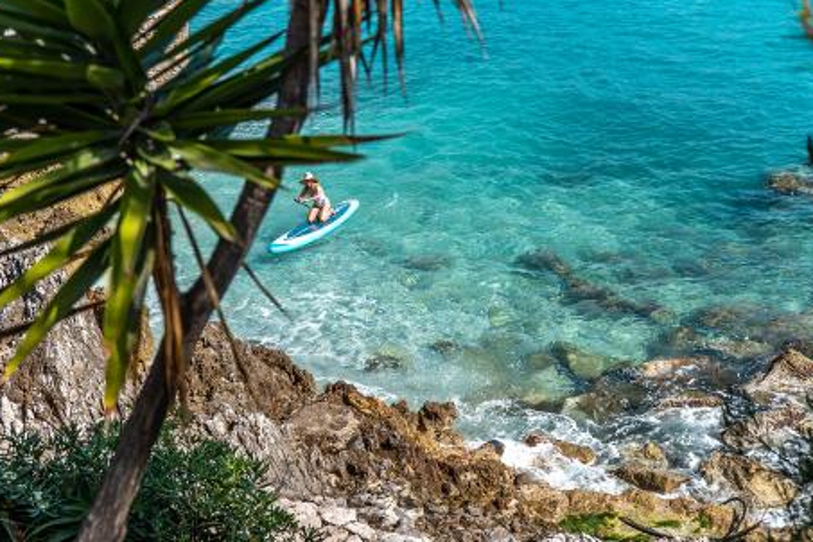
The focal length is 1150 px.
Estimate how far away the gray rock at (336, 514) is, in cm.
1060.9
